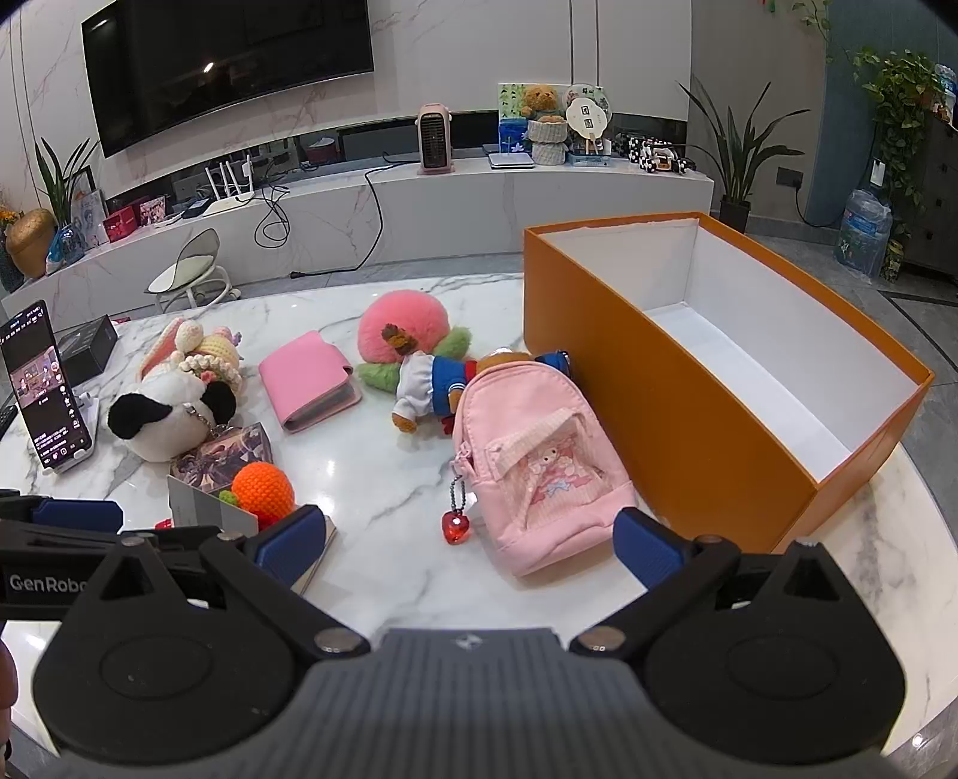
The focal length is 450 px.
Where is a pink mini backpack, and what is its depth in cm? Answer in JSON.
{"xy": [540, 464], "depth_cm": 25.3}
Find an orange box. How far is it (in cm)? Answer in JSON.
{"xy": [770, 401], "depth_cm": 35.0}
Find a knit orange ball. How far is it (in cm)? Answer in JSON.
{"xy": [264, 491], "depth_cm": 25.0}
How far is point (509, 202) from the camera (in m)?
1.403
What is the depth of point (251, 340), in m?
0.475
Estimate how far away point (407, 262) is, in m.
1.520
